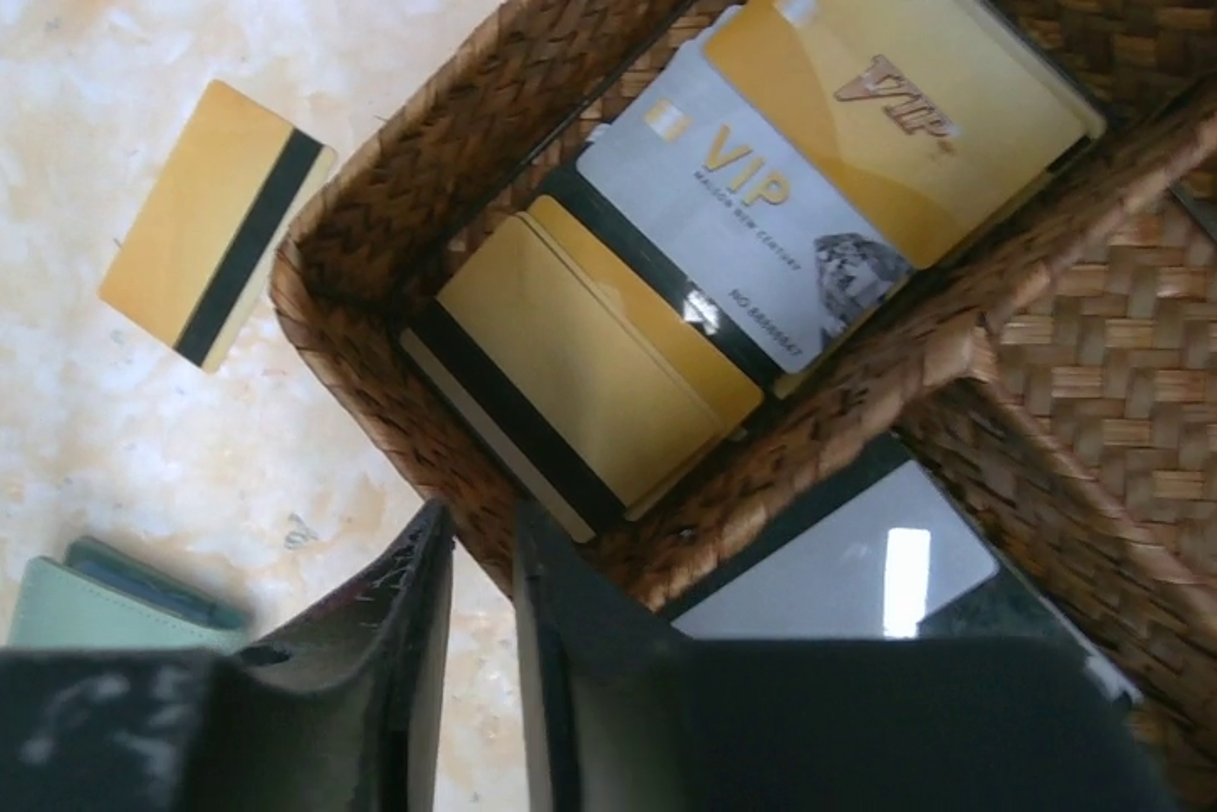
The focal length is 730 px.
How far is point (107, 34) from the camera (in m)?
0.253
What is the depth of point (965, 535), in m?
0.195
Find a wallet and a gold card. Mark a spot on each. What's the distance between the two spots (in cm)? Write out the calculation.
Wallet: at (98, 601), depth ≈ 23.4 cm
Gold card: at (247, 168), depth ≈ 24.4 cm
Gap across the image ≈ 15.0 cm
Depth gap = 24.4 - 23.4 = 1.0 cm
Total distance = √(gap across the image² + depth gap²) = √(15.0² + 1.0²) = 15.0 cm
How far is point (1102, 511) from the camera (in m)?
0.130
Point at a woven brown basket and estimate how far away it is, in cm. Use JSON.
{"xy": [1092, 498], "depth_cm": 13.0}
